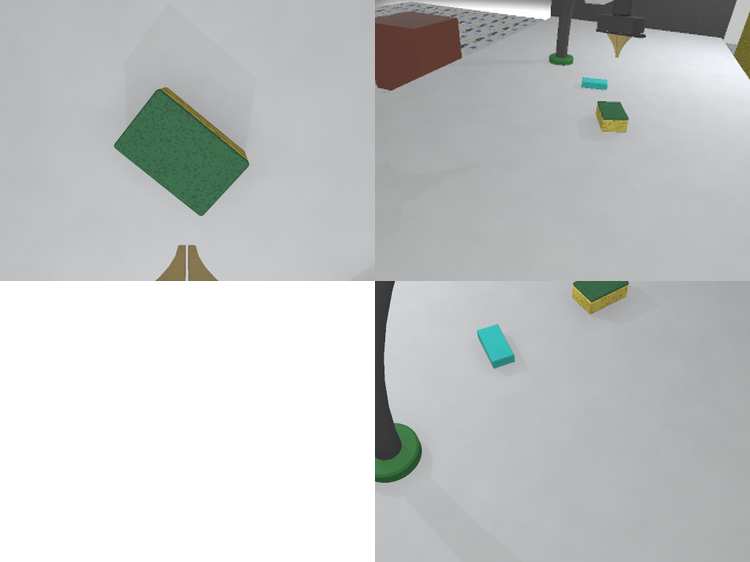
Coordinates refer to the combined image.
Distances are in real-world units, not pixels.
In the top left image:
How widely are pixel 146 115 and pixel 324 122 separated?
0.476ft

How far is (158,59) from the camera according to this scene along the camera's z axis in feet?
0.846

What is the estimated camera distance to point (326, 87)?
0.251 m

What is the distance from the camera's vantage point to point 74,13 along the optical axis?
256 millimetres

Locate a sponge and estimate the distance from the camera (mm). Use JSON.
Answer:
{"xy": [182, 151], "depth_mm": 235}

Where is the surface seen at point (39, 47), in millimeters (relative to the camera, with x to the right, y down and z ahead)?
(-126, -79, 265)

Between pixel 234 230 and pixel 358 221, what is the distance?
0.108 meters

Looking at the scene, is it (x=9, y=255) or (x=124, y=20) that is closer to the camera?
(x=124, y=20)

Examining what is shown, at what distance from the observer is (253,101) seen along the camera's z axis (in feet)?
0.848

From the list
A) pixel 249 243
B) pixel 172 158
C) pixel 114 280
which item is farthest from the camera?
pixel 114 280

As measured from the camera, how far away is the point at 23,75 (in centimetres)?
27.1

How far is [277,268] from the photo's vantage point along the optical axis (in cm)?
28.9

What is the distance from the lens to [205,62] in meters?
0.255

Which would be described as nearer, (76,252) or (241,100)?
(241,100)

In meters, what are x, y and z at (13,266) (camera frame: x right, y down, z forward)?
(-0.175, 0.127, 0.315)

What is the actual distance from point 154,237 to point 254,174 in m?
0.111

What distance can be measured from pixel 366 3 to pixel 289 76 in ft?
0.249

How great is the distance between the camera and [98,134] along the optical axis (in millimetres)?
277
